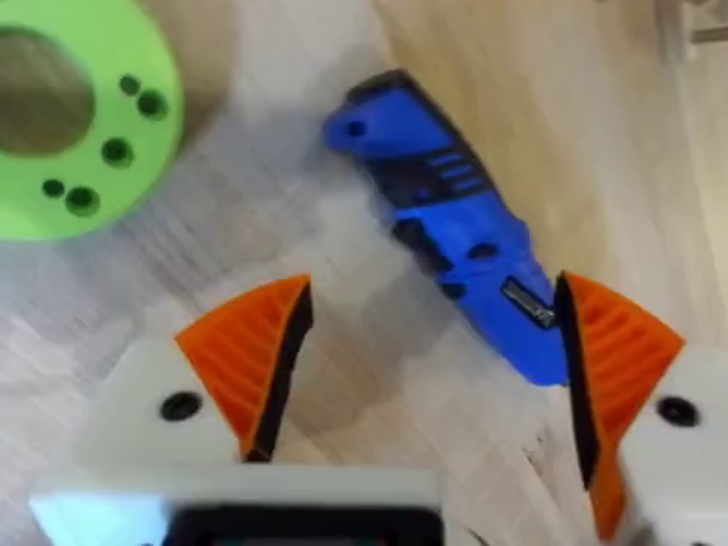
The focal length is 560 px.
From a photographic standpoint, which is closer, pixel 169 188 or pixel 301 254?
pixel 169 188

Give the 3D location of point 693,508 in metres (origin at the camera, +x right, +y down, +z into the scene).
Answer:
(0.056, 0.040, 0.090)

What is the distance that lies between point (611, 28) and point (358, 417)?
26.1 centimetres

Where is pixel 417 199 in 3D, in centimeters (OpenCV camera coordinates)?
(2.3, -3.1, 23.4)

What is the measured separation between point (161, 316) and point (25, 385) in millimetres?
50

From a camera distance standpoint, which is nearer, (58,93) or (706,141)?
(58,93)

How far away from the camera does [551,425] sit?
371 mm

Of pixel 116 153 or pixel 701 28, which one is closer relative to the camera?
pixel 116 153

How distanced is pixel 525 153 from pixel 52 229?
8.89 inches

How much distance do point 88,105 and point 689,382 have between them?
196 mm

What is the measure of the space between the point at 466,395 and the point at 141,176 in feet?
0.704

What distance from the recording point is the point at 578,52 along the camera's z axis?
300mm

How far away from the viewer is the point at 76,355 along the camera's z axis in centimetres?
21.7

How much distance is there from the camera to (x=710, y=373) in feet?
0.386

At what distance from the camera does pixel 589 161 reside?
1.071 feet

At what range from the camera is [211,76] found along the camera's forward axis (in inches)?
8.38

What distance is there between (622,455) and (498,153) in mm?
214

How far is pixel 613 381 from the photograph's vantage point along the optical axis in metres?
0.123

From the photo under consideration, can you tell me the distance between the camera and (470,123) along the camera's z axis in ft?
0.908

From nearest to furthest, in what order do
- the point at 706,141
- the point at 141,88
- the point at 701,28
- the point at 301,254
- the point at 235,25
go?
the point at 141,88
the point at 235,25
the point at 301,254
the point at 701,28
the point at 706,141

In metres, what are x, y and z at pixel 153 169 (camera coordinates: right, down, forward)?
(-0.070, -0.035, 0.194)

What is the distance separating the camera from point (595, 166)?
330mm

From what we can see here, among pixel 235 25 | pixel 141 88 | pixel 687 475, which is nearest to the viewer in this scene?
pixel 687 475
